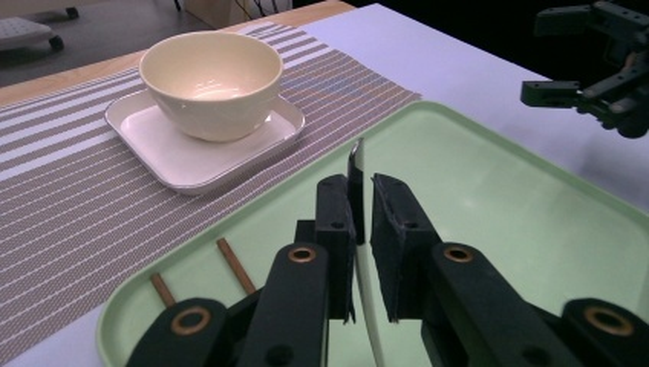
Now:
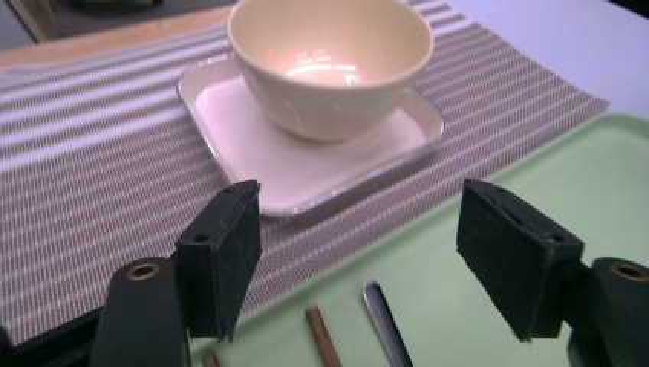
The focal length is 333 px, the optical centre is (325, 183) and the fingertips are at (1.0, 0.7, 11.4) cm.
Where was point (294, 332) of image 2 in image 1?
[211, 255]
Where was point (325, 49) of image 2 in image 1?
[214, 77]
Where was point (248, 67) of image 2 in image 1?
[160, 96]
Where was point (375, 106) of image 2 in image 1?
[254, 111]
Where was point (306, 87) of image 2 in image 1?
[204, 103]
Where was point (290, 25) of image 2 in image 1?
[186, 64]
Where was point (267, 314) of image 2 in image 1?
[190, 245]
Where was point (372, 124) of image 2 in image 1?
[255, 124]
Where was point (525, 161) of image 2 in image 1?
[364, 136]
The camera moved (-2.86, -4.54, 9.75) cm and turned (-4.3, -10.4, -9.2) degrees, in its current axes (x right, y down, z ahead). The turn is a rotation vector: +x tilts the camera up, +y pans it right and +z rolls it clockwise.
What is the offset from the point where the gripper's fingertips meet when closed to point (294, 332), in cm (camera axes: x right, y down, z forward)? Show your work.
Match in image 1: (211, 255)
Lens distortion: small
With the camera's turn undone = (211, 255) rotated by (4.3, 10.4, 9.2) degrees = (269, 213)
Parallax in y = 213 - 332 = -119 px
Pixels from centre = 213 - 183 = 30 px
Depth = (focal length * move down - pixels from centre * move ahead) / parallax = (333 * (-4.54) - 30 * 9.75) / (-119) = (-1511.82 - 292.5) / (-119) = -1804.32 / (-119) = 15.2 cm
Right of the camera = (x - centre x) * depth / focal length = (294 - 325) * 15.2 / 333 = -1.4 cm
Down from the camera = (y - centre y) * depth / focal length = (332 - 183) * 15.2 / 333 = 6.8 cm
From the fingertips = (right, down, depth) - fingertips = (-1.4, 6.8, 15.2) - (1.0, 0.7, 11.4) = (-2.4, 6.1, 3.8) cm
Is that point where the fingertips would close? no
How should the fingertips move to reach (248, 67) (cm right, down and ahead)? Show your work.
Match in image 1: (160, 96)
Lens distortion: small, but the shift is too small to rely on once the turn is undone
Estimated depth ~ 17.1 cm
Right of the camera = (x - centre x) * depth / focal length = (248 - 325) * 17.1 / 333 = -4.0 cm
Down from the camera = (y - centre y) * depth / focal length = (67 - 183) * 17.1 / 333 = -6.0 cm
From the fingertips = (right, down, depth) - fingertips = (-4.0, -6.0, 17.1) - (1.0, 0.7, 11.4) = (-5.0, -6.7, 5.7) cm
Is that point where the fingertips would close? no
